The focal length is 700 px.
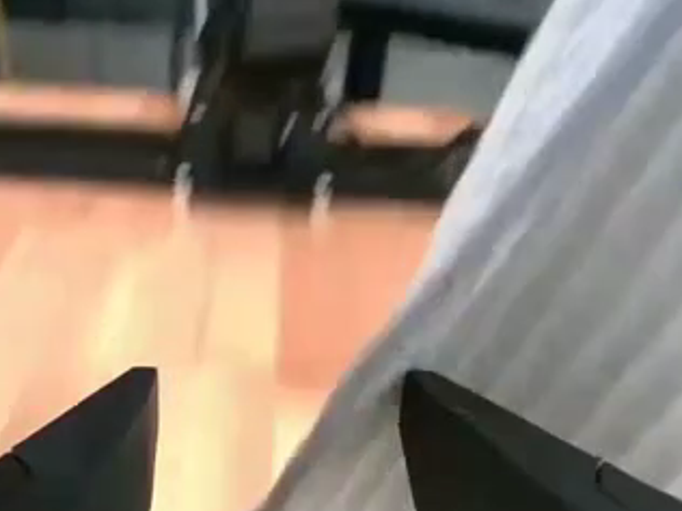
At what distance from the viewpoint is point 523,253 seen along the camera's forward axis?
0.107 meters

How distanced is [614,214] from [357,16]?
710 mm

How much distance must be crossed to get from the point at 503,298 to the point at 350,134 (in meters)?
0.493

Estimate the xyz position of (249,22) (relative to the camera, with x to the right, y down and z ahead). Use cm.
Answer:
(-6.1, -15.0, 45.3)

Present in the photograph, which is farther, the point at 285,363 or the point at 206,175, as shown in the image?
the point at 206,175

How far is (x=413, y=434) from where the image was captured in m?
0.102

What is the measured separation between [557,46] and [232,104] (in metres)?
0.430

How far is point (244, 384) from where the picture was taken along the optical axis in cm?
38.5

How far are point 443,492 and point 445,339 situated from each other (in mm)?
25

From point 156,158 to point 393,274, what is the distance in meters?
0.211

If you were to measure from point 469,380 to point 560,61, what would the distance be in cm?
4.8

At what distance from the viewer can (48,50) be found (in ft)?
7.899

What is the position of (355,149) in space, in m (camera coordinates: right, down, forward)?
(0.009, -0.084, 0.575)

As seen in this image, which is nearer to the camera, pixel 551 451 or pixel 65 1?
pixel 551 451

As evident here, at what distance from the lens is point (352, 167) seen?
55.9 cm

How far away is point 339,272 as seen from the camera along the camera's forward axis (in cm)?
48.0

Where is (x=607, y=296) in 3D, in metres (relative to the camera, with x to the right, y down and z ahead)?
(0.038, 0.006, 0.109)

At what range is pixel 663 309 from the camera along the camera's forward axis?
10.8cm

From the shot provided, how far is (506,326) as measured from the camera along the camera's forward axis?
0.359 feet

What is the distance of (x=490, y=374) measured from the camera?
0.362 feet

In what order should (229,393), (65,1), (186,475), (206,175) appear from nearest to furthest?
(186,475) < (229,393) < (206,175) < (65,1)

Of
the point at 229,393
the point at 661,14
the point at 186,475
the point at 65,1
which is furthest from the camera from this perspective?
the point at 65,1

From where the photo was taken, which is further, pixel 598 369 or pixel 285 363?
pixel 285 363
